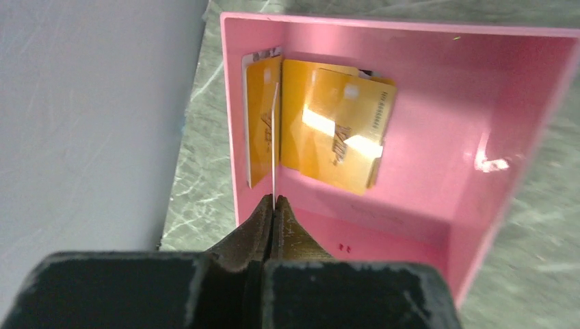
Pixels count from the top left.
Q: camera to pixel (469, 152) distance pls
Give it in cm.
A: 19.3
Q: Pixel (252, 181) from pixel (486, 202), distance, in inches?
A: 5.8
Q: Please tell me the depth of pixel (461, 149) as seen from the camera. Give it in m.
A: 0.195
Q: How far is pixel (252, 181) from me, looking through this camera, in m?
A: 0.219
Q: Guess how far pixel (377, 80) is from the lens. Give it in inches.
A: 7.6
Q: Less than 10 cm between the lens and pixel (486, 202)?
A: No.
